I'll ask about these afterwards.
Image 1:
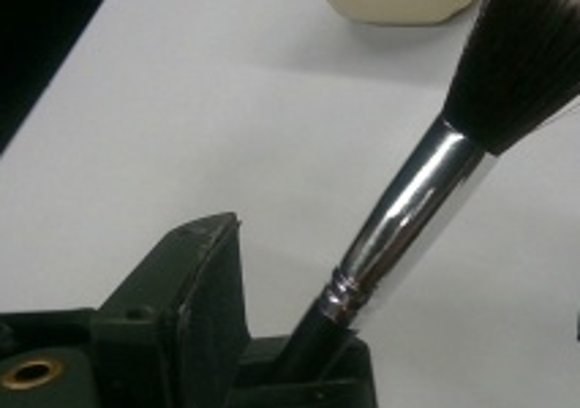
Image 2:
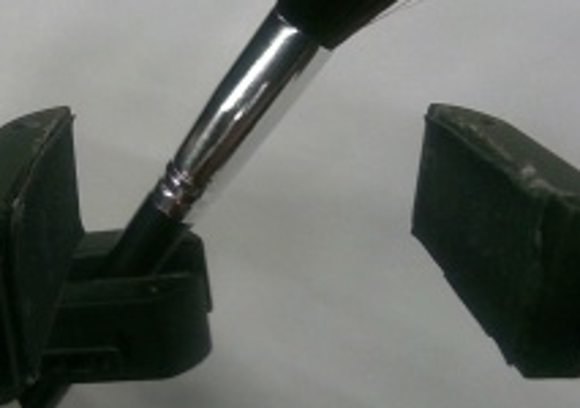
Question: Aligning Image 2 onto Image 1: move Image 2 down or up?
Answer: Down

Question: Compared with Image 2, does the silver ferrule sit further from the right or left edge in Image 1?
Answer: Left

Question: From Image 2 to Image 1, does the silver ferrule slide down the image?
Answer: Yes

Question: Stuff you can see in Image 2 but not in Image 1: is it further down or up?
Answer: Down

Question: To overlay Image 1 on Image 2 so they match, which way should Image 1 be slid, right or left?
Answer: Left

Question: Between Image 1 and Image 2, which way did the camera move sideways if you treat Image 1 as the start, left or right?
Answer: Right

